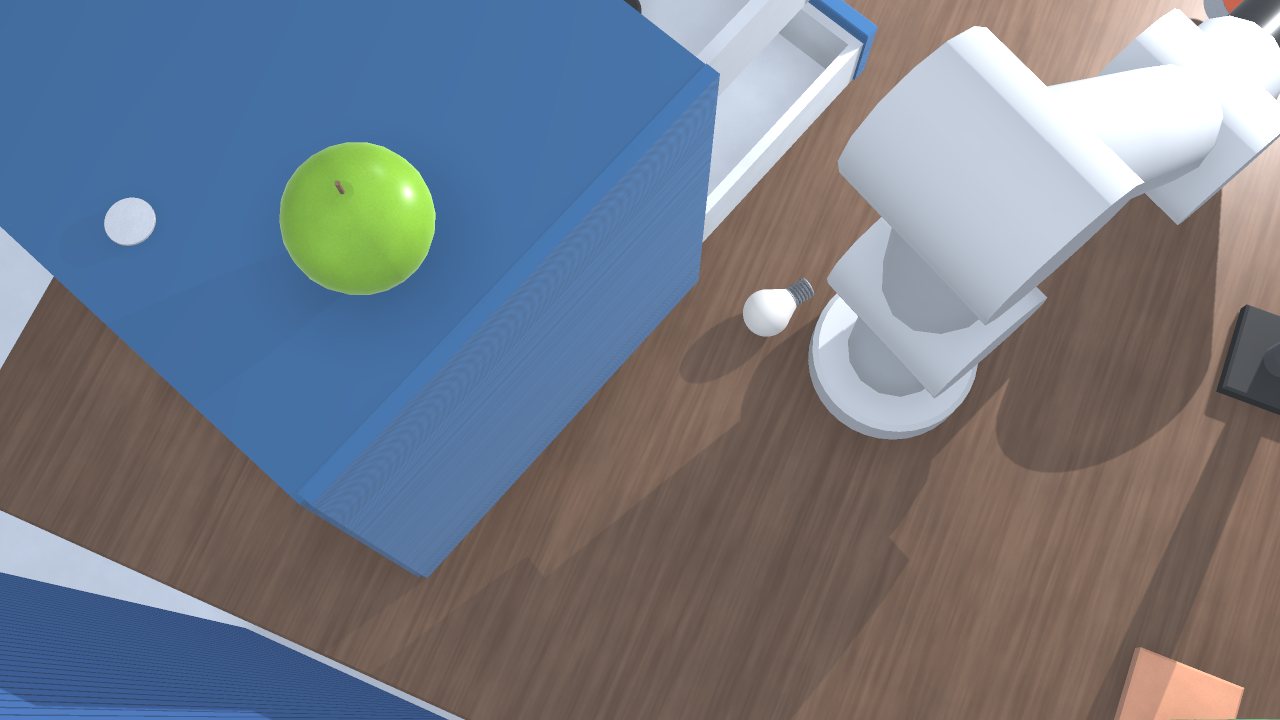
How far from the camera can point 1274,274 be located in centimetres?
100.4

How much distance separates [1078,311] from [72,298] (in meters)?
0.773

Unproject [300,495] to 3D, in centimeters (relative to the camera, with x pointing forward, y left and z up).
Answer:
(62.8, 16.3, -6.5)

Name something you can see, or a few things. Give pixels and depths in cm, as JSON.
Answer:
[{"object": "bulb", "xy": [774, 307], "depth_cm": 96.4}]

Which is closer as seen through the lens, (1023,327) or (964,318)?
(964,318)

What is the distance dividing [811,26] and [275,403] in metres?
0.553

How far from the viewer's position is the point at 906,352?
2.638 ft

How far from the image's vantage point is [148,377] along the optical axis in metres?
0.990

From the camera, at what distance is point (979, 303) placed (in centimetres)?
58.1

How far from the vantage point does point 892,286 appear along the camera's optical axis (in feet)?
2.470

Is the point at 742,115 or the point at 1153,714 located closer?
the point at 1153,714

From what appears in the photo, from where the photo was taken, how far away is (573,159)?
673 mm

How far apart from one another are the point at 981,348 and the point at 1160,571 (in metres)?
0.293

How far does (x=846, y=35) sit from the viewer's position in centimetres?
98.7

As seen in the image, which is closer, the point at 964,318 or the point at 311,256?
the point at 311,256

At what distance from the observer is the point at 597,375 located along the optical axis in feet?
3.102

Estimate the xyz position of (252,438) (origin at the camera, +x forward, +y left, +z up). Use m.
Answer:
(0.635, 0.188, -0.038)

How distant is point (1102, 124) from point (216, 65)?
45.2cm
